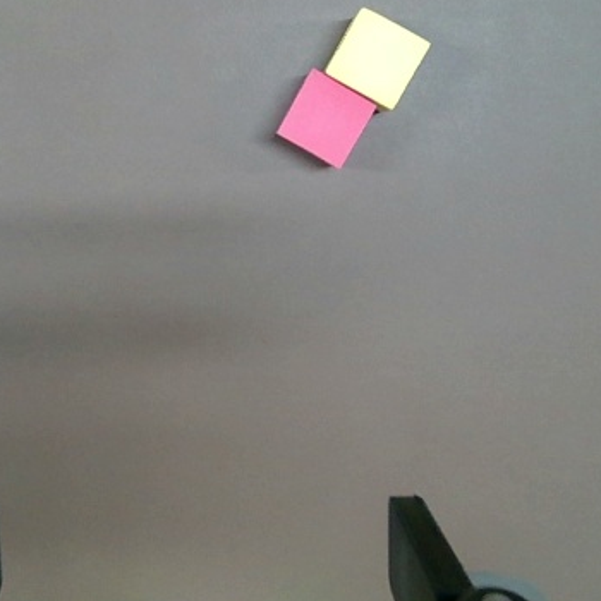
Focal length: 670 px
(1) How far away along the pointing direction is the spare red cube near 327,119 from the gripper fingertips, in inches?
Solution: 15.3 inches.
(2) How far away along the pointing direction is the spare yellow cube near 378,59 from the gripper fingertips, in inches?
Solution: 15.0 inches.
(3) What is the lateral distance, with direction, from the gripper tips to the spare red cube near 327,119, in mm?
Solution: Around 85 millimeters right.
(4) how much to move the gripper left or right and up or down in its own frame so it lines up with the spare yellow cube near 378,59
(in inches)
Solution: You'd move 4.9 inches right and 7.1 inches up.
